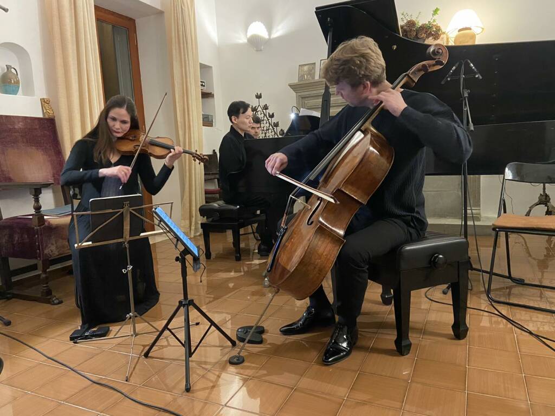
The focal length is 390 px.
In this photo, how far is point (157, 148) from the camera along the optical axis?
2336 millimetres

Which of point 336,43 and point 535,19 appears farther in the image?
point 535,19

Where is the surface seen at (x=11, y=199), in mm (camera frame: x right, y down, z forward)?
(-1993, -67, 2939)

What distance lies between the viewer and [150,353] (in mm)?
1792

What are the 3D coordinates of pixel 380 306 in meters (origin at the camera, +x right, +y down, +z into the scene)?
(0.59, 0.57, 2.25)

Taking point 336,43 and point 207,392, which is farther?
point 336,43

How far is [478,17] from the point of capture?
13.9 feet

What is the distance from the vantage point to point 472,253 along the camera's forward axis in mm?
3285

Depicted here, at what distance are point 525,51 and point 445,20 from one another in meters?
1.84

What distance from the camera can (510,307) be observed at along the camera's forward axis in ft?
7.06

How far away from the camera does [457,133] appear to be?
1.55 meters

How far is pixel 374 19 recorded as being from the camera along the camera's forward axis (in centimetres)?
267

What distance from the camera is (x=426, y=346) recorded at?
1.74m

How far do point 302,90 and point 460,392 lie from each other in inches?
166

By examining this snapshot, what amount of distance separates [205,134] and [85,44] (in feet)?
6.84

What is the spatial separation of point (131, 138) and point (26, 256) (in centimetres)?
110

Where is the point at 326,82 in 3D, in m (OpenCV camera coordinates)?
(0.22, -0.57, 1.78)

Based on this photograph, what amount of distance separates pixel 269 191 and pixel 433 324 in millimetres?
1551

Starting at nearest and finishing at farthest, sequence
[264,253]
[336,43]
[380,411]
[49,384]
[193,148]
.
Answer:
[380,411]
[49,384]
[336,43]
[264,253]
[193,148]

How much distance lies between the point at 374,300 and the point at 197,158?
1410mm

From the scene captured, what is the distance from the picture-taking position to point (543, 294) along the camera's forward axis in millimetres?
2324

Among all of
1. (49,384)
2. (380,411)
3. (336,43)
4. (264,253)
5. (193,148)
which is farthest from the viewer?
(193,148)
